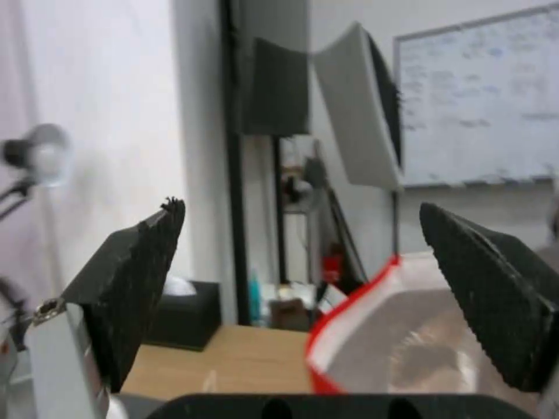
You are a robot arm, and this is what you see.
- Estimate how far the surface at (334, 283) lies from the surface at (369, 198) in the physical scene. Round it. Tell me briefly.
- That's roughly 77 cm.
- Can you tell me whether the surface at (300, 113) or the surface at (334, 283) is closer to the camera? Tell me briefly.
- The surface at (300, 113), it seems.
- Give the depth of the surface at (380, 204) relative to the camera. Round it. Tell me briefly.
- Roughly 292 cm from the viewpoint.
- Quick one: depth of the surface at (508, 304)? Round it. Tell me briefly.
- Approximately 8 cm.
